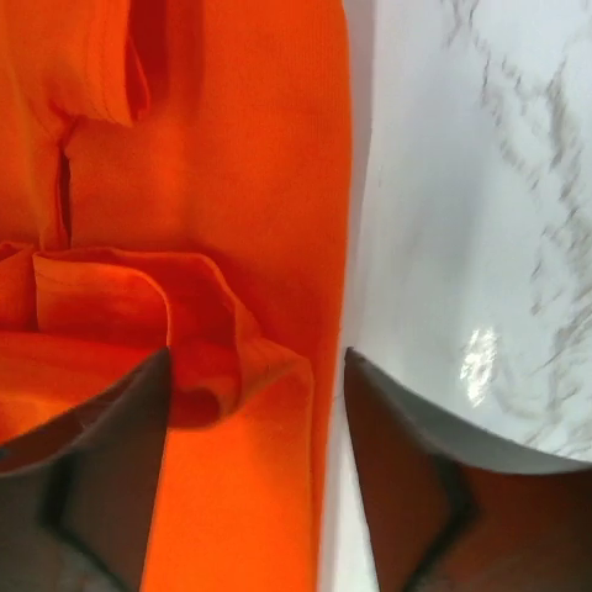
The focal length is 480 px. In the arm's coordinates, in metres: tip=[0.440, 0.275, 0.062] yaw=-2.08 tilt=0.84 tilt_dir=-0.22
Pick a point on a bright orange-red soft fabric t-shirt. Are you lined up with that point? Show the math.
Bright orange-red soft fabric t-shirt: pixel (123, 169)
Spot straight below the gripper: (267, 357)
Offset right in the picture ~ -0.062 m
Offset up in the picture ~ 0.068 m
Picture right, in the arm's axes = (cos(yaw), sin(yaw)) = (cos(-2.08), sin(-2.08)) = (-0.487, -0.873)
Picture up, in the arm's axes = (-sin(yaw), cos(yaw)) = (0.873, -0.487)
Move = offset right * picture right + offset up * picture up = -0.062 * (-0.487, -0.873) + 0.068 * (0.873, -0.487) = (0.090, 0.021) m
Goal = tip + move = (0.440, 0.275) + (0.090, 0.021) = (0.530, 0.296) m
Distance to move = sqrt(0.090**2 + 0.021**2) = 0.092 m
Lined up (within 0.02 m)? 0.092 >= 0.02, so no
